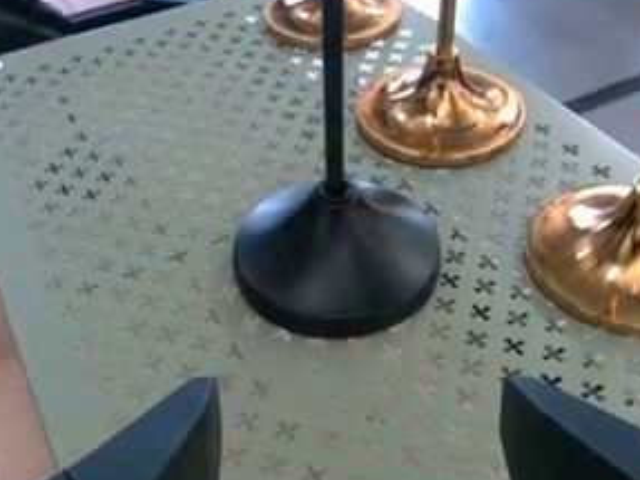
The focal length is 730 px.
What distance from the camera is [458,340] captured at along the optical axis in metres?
0.216

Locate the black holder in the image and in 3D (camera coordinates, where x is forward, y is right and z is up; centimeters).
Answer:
(340, 251), at (22.0, 0.6, -0.4)

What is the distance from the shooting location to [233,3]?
0.385m

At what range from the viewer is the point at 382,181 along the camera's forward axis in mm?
273

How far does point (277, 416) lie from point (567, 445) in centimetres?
12.4

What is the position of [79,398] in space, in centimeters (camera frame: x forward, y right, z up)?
(20.4, -6.9, -4.5)

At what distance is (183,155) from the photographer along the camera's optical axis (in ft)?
0.951

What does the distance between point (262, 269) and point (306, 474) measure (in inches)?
2.69

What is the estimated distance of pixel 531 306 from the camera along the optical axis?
22.4 centimetres

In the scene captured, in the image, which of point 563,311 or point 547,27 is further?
point 547,27

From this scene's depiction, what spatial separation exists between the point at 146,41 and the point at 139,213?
0.129 m

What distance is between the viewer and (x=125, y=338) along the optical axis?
0.723 ft

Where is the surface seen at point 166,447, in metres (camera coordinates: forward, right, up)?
(0.079, -0.017, -0.023)

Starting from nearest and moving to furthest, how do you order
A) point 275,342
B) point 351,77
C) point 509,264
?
1. point 275,342
2. point 509,264
3. point 351,77

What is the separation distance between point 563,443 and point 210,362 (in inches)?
5.61

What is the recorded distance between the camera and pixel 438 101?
11.23 inches

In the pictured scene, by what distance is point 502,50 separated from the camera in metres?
2.363

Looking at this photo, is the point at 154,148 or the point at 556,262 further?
the point at 154,148
